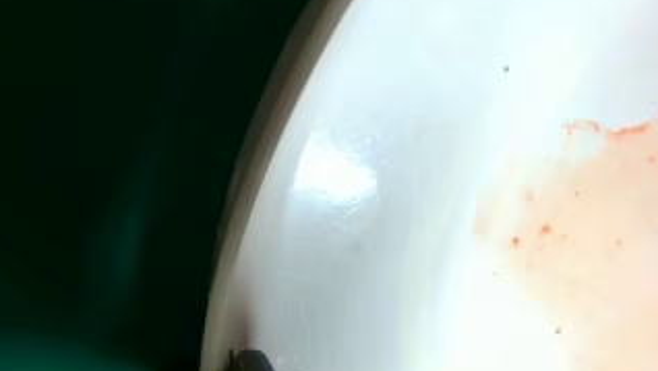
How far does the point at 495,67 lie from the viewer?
91 millimetres

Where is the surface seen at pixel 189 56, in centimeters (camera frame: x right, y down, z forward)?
(-1.6, -1.5, 7.6)

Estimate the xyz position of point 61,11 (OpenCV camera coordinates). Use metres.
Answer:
(-0.030, -0.019, 0.070)

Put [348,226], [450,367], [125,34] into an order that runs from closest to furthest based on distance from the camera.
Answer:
[125,34] < [348,226] < [450,367]

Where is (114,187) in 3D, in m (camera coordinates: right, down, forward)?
(-0.026, 0.000, 0.080)

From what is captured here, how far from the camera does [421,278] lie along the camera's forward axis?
4.03 inches

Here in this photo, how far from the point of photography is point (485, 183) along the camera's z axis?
9.9 centimetres

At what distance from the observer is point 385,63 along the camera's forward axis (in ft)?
0.276

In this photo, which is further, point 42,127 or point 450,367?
point 450,367

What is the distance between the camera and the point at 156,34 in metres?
0.074

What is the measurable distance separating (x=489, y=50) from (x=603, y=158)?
0.094 ft

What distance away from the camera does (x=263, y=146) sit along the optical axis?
0.084 metres

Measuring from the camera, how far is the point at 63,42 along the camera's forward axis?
0.235ft

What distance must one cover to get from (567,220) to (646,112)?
0.062 ft

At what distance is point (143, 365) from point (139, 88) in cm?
4.3

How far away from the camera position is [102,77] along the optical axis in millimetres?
74

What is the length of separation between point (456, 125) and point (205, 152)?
0.033m

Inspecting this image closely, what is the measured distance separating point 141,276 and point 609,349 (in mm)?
83

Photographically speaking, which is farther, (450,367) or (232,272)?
(450,367)

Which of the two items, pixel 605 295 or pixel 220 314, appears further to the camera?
pixel 605 295

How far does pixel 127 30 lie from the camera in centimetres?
7.3

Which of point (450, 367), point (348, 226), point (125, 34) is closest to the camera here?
point (125, 34)

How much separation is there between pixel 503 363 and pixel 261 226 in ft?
0.173
